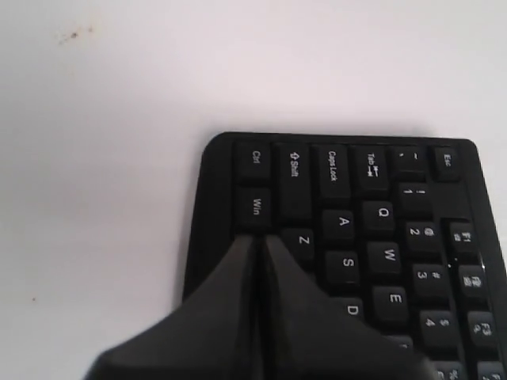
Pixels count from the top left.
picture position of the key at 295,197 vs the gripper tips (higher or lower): Higher.
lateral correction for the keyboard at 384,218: Right by 60 mm.
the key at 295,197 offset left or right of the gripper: Right by 19 mm.
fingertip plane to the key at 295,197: 65 mm.
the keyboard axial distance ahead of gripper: 61 mm.
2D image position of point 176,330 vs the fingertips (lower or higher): Lower.
